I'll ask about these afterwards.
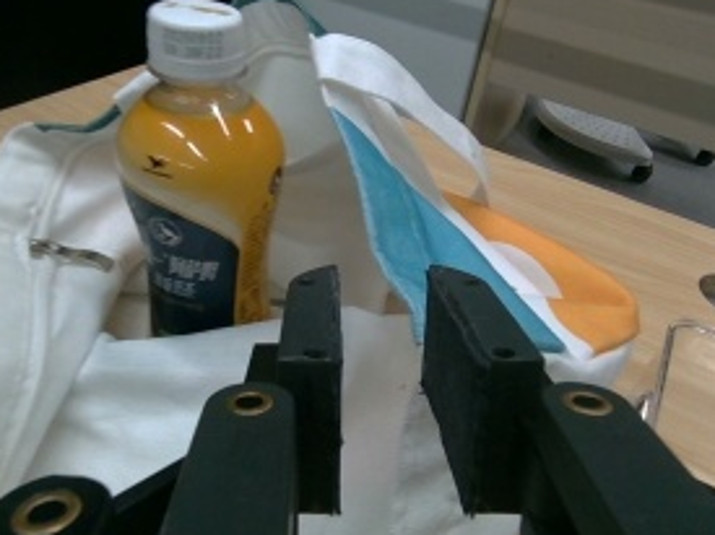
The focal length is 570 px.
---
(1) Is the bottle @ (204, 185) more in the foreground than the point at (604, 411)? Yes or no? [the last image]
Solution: no
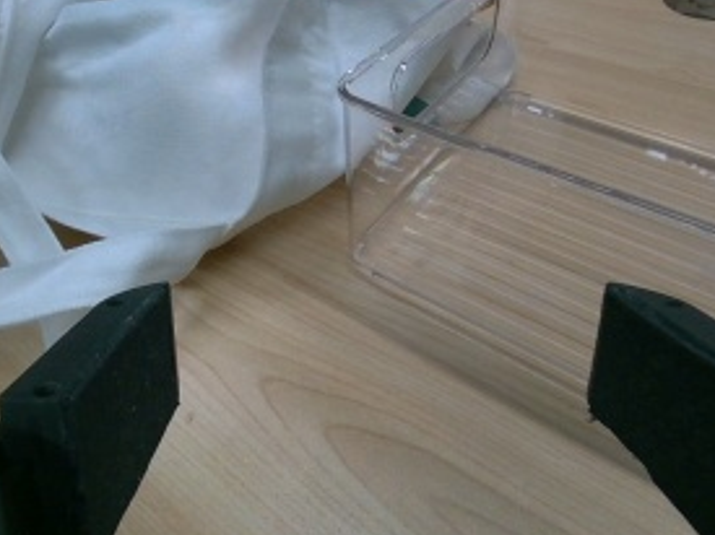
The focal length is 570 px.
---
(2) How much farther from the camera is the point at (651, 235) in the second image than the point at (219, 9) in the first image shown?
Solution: 2.1 inches
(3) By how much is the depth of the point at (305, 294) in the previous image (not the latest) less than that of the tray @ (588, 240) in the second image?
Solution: 5.6 inches
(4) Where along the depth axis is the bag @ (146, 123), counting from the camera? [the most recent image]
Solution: 10.0 inches
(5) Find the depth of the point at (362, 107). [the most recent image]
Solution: 6.4 inches
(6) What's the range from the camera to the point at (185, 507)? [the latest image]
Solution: 6.4 inches
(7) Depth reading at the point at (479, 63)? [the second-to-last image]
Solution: 56.8 inches
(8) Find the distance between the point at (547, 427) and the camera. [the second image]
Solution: 7.1 inches
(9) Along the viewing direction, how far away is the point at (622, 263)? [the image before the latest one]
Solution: 15.7 inches
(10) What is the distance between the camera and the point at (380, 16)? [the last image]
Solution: 9.0 inches
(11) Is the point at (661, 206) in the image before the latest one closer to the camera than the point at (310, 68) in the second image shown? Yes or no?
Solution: no
